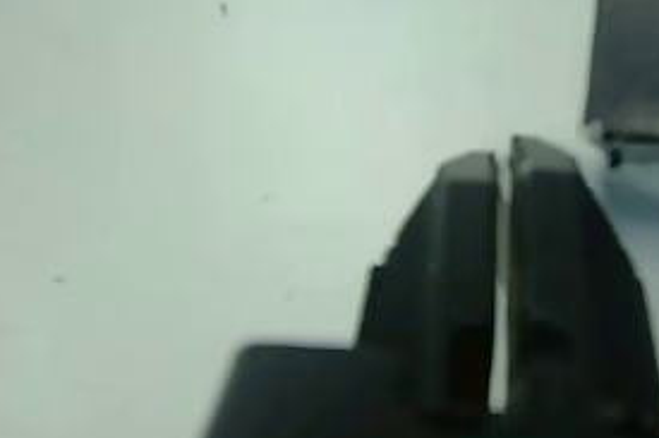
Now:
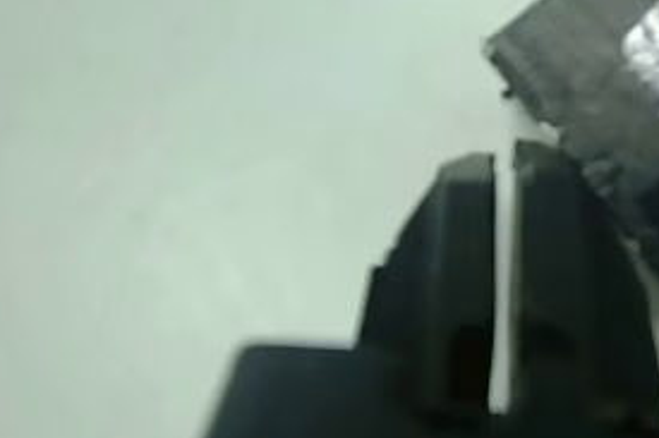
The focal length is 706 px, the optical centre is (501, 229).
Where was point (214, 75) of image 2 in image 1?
out of view
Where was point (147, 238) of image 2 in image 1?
out of view
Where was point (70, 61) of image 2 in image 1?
out of view
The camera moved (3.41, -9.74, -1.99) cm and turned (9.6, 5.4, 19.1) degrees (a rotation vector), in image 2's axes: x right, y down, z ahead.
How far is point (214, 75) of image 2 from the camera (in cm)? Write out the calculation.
Same point in image 1: out of view, so can't triangulate
Depth by eye ≈ 15.0 cm
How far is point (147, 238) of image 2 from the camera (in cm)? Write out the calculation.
Same point in image 1: out of view, so can't triangulate
Depth by eye ≈ 15.1 cm
